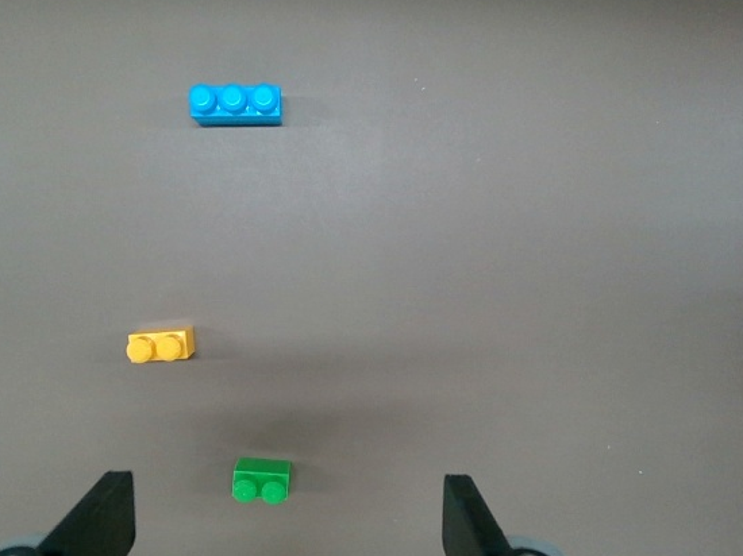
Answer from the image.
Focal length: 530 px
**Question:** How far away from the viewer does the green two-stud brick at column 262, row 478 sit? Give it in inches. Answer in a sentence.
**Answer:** The green two-stud brick at column 262, row 478 appears at a camera distance of 23.1 in.

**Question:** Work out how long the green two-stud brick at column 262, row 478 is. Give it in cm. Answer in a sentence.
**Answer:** The actual length of the green two-stud brick at column 262, row 478 is close to 6.3 cm.

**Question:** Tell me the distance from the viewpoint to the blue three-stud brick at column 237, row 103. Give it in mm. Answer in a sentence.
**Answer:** Seen from the camera, the blue three-stud brick at column 237, row 103 lies at a depth of 542 mm.

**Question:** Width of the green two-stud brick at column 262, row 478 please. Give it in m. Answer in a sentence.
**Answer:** The width across the green two-stud brick at column 262, row 478 works out to 0.045 m.

